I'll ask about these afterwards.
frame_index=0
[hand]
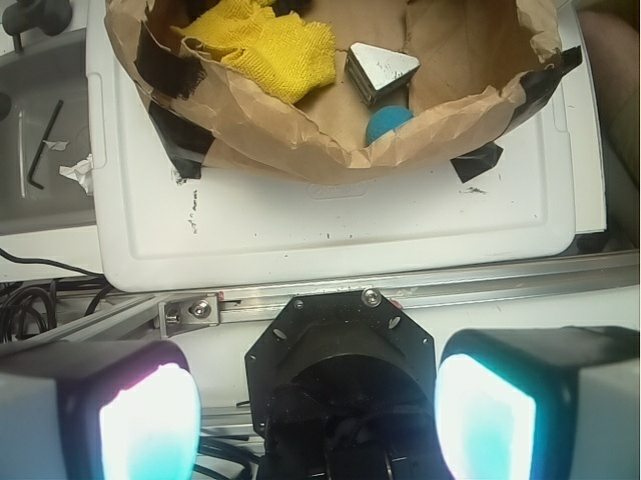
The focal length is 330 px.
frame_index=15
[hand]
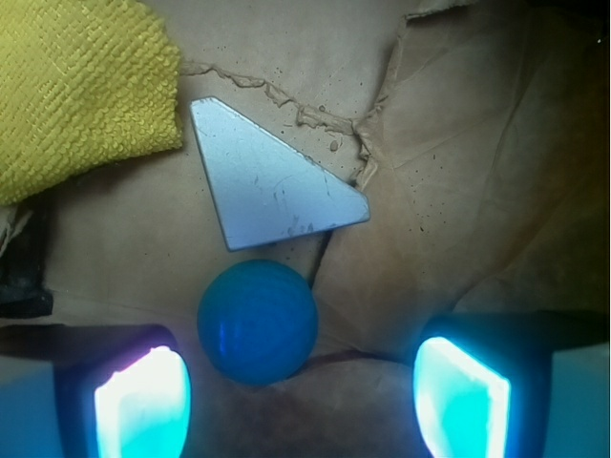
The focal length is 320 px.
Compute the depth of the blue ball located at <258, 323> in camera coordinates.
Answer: 97 mm.
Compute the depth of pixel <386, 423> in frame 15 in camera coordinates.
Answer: 120 mm.
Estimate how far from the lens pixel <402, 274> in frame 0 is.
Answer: 323 mm.
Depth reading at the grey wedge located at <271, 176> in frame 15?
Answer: 89 mm.
